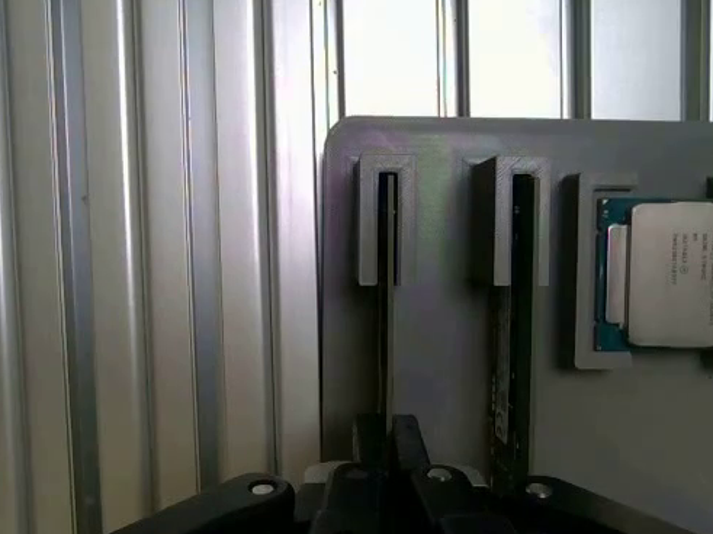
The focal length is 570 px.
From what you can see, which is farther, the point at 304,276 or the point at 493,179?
the point at 304,276

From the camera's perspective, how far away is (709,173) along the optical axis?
18.0cm

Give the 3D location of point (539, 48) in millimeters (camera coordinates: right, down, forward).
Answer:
(58, -70, 184)

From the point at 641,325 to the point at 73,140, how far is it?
0.593ft

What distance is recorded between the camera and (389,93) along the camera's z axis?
18.0 centimetres

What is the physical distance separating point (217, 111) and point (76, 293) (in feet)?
0.24

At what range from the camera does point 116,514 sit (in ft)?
0.58

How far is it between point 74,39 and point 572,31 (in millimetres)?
160

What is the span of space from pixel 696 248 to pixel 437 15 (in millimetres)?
105

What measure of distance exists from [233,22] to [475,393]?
0.453ft

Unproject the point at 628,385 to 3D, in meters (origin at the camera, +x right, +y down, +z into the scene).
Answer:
(0.085, 0.037, 0.181)

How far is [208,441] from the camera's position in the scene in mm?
181

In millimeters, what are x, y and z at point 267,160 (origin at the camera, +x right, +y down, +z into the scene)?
(-28, -34, 180)

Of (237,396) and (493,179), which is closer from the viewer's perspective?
(493,179)

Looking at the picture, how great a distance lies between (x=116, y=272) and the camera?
17.7 centimetres

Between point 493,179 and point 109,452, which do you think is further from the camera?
point 109,452

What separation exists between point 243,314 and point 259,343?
1.1cm

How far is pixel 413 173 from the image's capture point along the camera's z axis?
6.02 inches

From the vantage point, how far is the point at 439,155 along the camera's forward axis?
0.573ft

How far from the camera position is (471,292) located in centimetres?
17.6

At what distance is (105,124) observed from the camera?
0.18 meters
